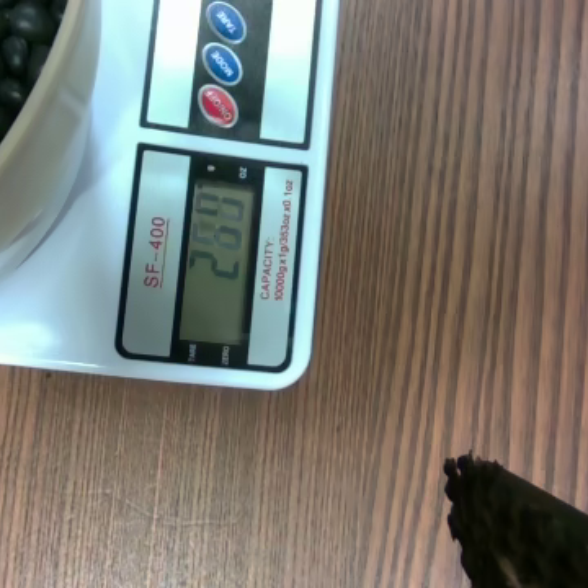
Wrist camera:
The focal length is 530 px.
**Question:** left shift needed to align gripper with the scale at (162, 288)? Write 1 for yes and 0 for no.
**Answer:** 1

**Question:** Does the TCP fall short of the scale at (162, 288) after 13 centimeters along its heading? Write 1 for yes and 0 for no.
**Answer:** 0

